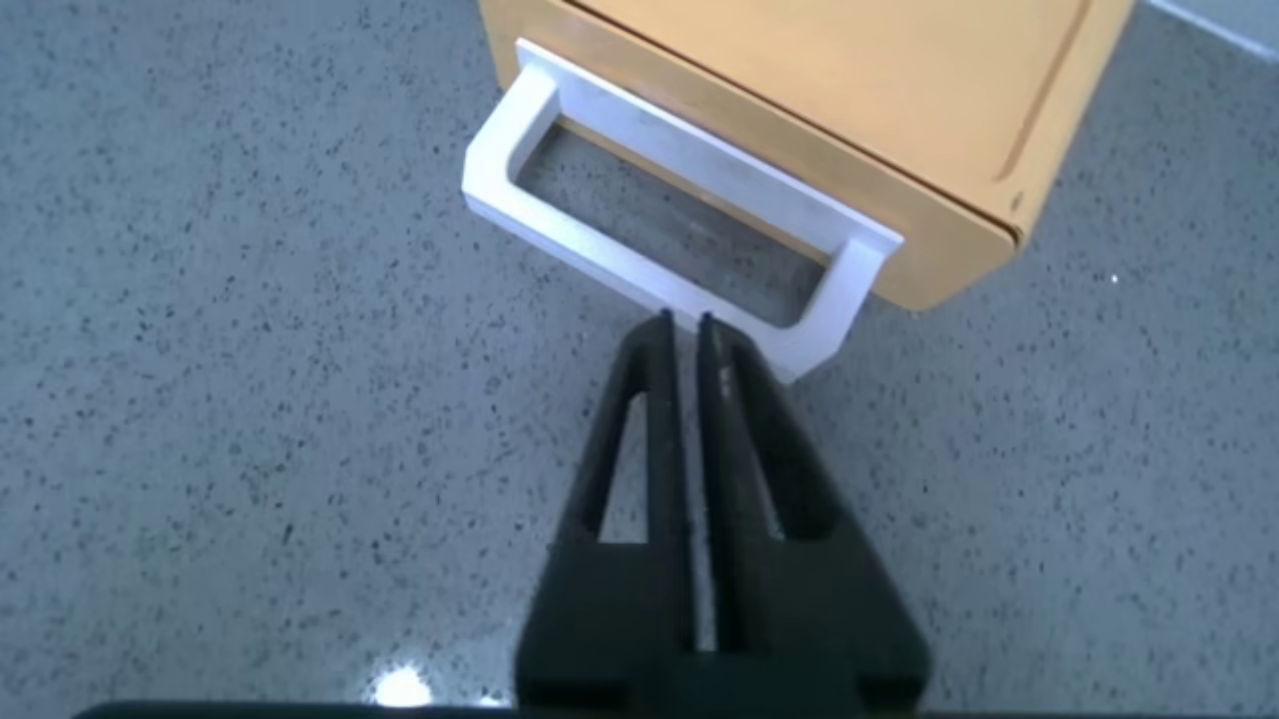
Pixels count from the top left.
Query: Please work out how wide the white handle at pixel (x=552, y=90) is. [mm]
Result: roughly 61 millimeters
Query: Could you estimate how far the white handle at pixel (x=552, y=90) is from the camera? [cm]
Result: Its depth is about 23.6 centimeters.
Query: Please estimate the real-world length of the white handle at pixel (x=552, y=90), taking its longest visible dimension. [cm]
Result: It's 14.5 centimeters long.
